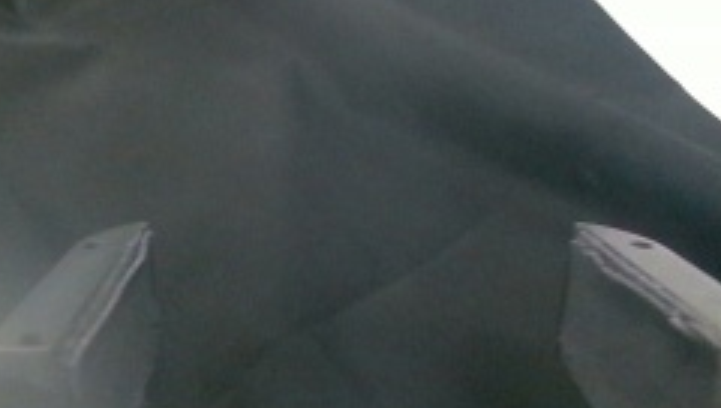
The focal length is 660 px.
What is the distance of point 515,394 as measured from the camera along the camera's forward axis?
0.12 meters

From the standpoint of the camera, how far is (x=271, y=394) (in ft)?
0.41

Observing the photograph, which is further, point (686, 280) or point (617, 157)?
point (617, 157)

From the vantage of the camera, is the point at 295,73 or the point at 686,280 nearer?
the point at 686,280

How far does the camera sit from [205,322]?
13.3 centimetres

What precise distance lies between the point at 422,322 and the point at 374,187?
0.04 m

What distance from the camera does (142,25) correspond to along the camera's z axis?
184 millimetres

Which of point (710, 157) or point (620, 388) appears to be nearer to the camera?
point (620, 388)

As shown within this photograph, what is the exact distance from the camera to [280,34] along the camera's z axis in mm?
181

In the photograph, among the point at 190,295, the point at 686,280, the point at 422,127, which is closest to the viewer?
the point at 686,280

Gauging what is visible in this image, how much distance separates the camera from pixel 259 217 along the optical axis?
0.486 feet

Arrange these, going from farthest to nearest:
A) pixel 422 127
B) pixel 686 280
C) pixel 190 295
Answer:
1. pixel 422 127
2. pixel 190 295
3. pixel 686 280

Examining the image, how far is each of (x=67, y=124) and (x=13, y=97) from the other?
0.060ft

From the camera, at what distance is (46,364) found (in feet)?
0.20

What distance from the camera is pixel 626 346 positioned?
0.285 feet

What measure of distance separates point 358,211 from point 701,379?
0.305ft

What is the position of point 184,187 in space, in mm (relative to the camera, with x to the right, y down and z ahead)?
(-43, -4, 156)

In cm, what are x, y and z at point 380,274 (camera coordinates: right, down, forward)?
(0.4, 1.6, 14.5)

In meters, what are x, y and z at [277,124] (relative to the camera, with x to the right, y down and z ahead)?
(-0.021, -0.020, 0.165)

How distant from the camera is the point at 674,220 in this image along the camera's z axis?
14.7 centimetres

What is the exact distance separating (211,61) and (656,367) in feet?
0.45

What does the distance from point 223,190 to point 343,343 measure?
48 mm
